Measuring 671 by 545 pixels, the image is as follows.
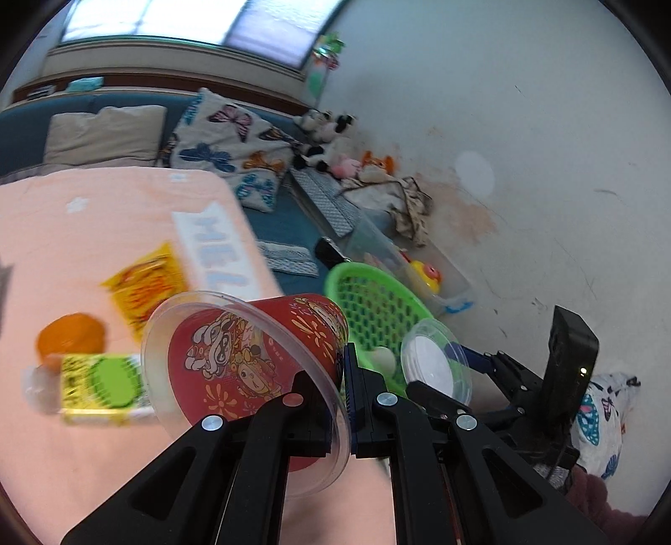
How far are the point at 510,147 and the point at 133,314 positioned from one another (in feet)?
3.631

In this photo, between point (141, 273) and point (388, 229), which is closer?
point (141, 273)

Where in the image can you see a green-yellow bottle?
(101, 386)

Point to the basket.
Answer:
[378, 306]

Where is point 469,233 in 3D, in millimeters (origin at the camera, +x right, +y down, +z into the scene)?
(509, -193, 865)

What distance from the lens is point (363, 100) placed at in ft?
3.745

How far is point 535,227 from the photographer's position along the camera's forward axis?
67.2 cm

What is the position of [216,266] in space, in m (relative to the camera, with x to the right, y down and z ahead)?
(-0.157, -0.025, 0.316)

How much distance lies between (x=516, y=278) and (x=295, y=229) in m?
0.902

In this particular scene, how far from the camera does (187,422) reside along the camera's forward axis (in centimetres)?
11.1

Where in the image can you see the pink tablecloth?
(84, 235)

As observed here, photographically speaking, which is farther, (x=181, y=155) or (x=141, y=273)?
(x=181, y=155)

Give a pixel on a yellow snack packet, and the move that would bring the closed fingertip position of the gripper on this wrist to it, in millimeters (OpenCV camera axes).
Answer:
[147,285], offset (-183, -34, 74)

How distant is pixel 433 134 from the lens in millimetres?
910

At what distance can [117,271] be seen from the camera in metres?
0.224

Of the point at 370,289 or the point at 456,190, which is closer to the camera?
the point at 370,289

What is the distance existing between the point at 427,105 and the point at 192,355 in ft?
4.105

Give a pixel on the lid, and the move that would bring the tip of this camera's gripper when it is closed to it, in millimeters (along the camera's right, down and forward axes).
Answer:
(436, 361), offset (100, 40, 102)

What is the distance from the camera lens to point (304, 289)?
32.38 inches

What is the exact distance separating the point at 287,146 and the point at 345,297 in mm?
988

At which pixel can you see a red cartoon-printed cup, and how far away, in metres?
[252,361], 0.125 metres

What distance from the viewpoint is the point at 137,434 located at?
0.138 m

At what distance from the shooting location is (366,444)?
64 millimetres
